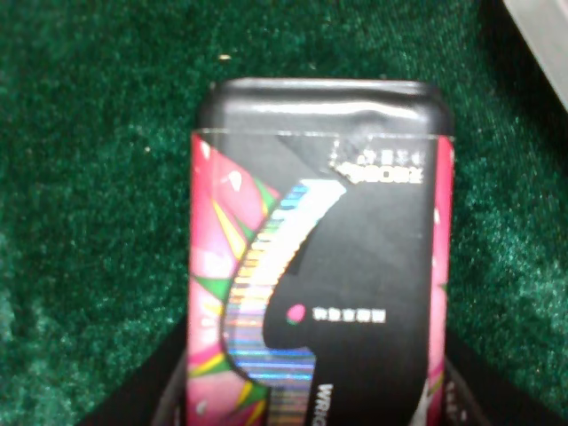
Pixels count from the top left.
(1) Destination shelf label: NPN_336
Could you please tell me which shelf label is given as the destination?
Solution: The destination shelf label is NPN_336.
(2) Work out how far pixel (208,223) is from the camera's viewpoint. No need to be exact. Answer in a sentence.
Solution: In this image, the depth of pixel (208,223) is roughly 3 inches.
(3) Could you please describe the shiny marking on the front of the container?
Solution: It is a large, curved, silvery shape with a striped, iridescent look.
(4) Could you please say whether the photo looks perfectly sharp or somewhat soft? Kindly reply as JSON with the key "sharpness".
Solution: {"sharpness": "somewhat soft"}
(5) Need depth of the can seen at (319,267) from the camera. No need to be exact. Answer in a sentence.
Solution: The can seen at (319,267) lies at roughly 3 inches from the camera.
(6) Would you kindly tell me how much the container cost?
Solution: Sorry, the photo can't show that.
